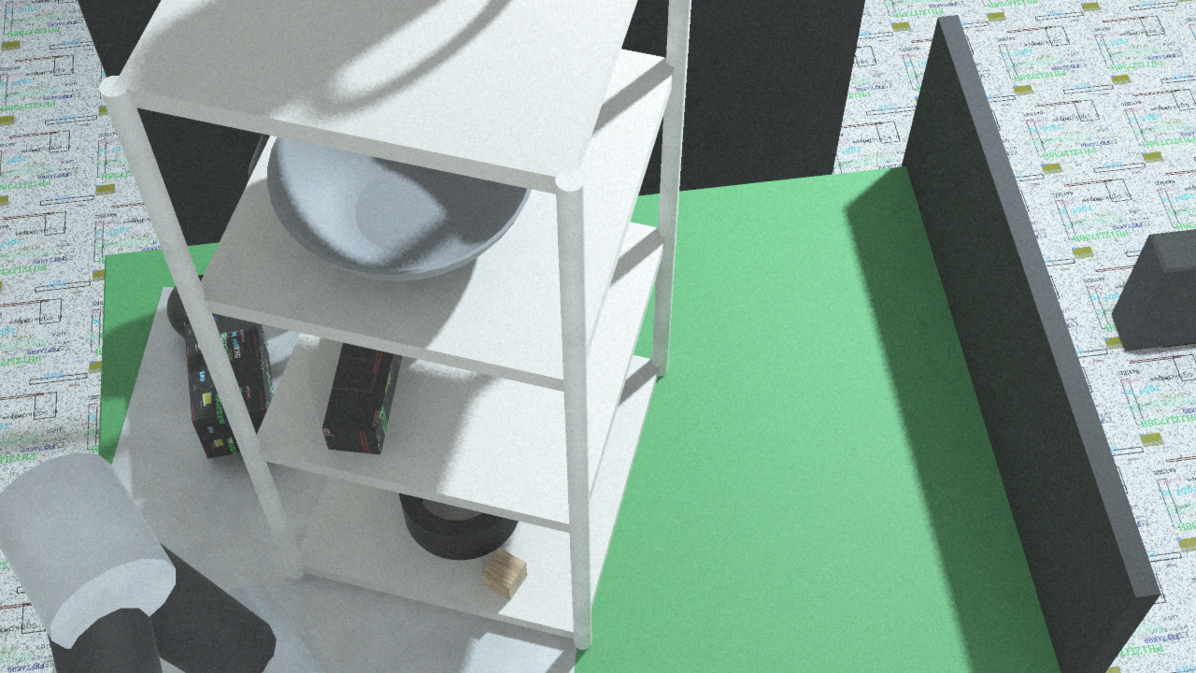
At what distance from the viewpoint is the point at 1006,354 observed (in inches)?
58.06

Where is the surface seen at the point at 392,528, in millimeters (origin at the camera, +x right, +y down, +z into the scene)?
(-188, 176, 1488)

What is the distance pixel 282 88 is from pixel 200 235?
47.89 inches

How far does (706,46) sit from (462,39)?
1.018m

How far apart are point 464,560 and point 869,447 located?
400mm

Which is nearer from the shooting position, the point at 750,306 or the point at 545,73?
the point at 545,73

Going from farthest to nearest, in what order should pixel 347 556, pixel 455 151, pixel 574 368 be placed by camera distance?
pixel 347 556, pixel 574 368, pixel 455 151

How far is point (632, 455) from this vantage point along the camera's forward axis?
5.012 ft

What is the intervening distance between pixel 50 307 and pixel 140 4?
0.995m

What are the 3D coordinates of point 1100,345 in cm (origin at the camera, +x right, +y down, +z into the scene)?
(79.3, 1.4, 256.8)

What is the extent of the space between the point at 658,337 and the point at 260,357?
0.374 meters

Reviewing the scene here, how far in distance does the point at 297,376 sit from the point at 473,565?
26.1 cm

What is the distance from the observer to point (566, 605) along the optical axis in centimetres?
144.6

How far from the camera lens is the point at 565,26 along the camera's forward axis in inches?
37.47

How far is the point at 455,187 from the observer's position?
1.153 m

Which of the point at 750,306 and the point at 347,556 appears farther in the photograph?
the point at 750,306

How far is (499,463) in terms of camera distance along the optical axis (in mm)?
1281

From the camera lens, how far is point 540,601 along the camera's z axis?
4.752 ft

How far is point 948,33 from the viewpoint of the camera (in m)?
1.551

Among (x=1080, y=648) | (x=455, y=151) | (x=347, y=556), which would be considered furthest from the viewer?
(x=347, y=556)

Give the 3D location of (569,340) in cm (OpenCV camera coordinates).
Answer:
(-1.8, 0.3, 101.4)

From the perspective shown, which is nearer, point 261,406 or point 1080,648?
point 1080,648

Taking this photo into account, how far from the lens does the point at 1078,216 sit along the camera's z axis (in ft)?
8.876
